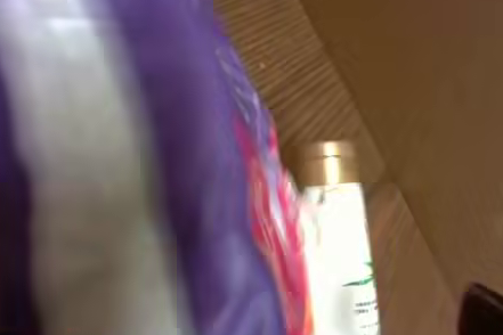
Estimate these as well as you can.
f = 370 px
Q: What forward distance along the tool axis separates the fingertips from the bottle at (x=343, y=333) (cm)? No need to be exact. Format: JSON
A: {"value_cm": 9}
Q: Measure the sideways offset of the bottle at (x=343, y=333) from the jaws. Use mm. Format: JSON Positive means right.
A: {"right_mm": 35}
